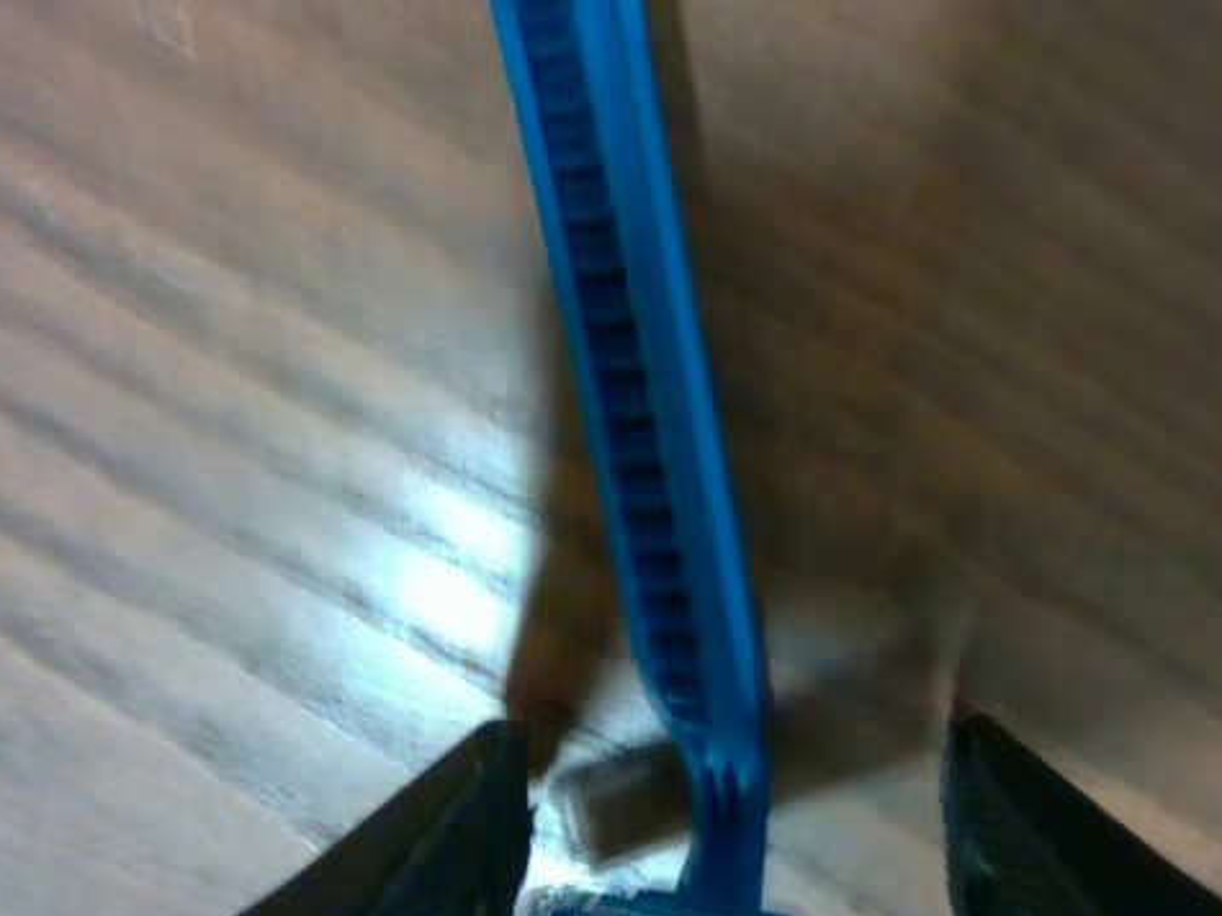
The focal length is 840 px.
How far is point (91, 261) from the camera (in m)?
0.09
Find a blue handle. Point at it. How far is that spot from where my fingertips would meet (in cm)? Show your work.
Where the fingertips would meet: at (711, 760), depth: about 9.5 cm
Blue handle: at (688, 683), depth: about 9.2 cm
Ahead = object depth - fingertip depth = 9.2 - 9.5 = -0.3 cm
Right of the fingertips: about -0.2 cm
Down from the fingertips: about -1.0 cm
Straight-line distance = sqrt(ahead^2 + right^2 + down^2) = sqrt((-0.3)^2 + (-0.2)^2 + (-1.0)^2) = 1.1 cm
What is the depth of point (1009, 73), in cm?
7.7
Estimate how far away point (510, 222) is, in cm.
8.2
